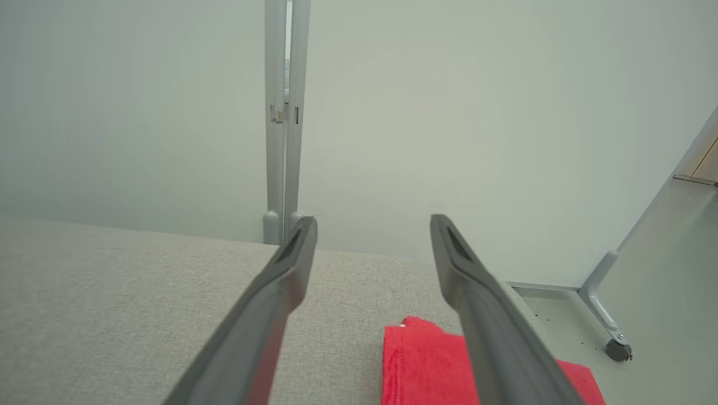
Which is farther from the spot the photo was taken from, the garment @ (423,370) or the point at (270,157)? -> Farther: the point at (270,157)
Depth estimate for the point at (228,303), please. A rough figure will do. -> That's 31 cm.
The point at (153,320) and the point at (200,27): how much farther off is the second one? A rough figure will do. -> I'd say 17 cm.
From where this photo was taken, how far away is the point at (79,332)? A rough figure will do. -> Approximately 25 cm.
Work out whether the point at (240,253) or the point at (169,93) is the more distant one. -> The point at (169,93), it's more distant.
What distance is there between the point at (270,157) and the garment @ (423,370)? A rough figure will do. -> Just about 48 cm.
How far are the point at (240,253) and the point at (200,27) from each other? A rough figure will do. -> Estimated: 37 cm.
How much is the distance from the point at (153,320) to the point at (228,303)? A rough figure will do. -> About 7 cm apart.
